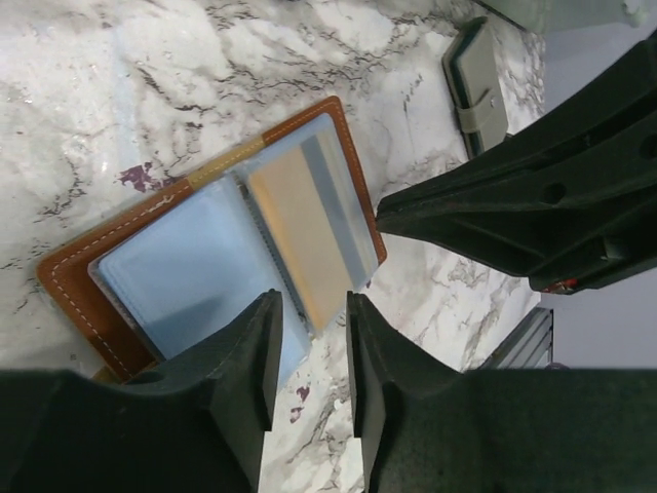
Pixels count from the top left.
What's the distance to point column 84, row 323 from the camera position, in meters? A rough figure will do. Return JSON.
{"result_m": 0.13}

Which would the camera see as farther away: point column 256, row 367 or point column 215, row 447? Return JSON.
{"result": "point column 256, row 367"}

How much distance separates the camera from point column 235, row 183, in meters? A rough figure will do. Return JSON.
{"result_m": 0.16}

